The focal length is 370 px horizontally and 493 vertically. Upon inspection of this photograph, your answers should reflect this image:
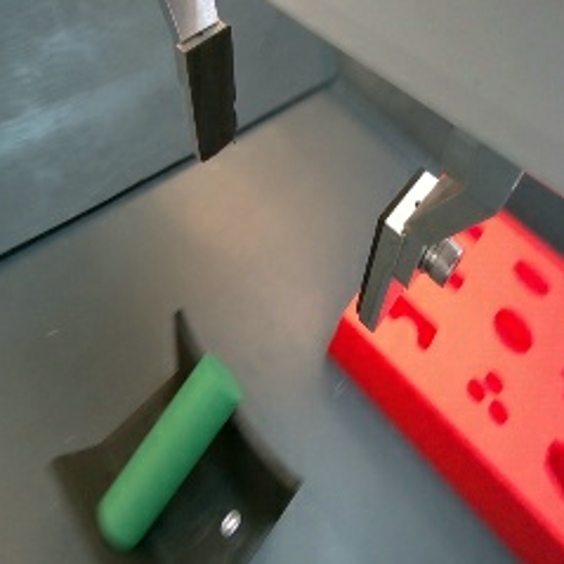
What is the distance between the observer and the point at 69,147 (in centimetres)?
35.2

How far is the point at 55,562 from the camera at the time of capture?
23.5cm

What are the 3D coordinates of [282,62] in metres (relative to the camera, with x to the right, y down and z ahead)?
(0.000, -0.231, 0.514)

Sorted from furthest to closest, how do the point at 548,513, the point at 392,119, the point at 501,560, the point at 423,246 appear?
the point at 392,119, the point at 501,560, the point at 548,513, the point at 423,246

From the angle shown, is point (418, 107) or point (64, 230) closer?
point (64, 230)

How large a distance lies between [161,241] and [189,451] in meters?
0.196

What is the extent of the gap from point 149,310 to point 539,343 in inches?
14.16

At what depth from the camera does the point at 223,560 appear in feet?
0.821

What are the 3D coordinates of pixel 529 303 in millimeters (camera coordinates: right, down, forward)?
(244, 16, 368)

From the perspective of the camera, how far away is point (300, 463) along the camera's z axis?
0.299 metres

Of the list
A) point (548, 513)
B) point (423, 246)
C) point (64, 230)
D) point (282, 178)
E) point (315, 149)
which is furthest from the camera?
point (315, 149)

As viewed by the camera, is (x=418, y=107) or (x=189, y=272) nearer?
(x=189, y=272)

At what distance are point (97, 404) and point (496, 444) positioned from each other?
312 millimetres

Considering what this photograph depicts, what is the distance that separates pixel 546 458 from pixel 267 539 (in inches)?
9.15

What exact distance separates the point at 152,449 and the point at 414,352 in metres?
0.212

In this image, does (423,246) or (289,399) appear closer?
(423,246)

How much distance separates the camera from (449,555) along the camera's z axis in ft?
0.953

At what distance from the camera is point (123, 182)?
38.5 cm

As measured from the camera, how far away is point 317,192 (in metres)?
0.455

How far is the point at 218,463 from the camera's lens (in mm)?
278

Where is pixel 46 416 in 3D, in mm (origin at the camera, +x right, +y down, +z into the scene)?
(-181, 77, 274)

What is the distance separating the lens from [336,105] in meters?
0.551

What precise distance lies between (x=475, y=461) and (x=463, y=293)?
12.0 cm
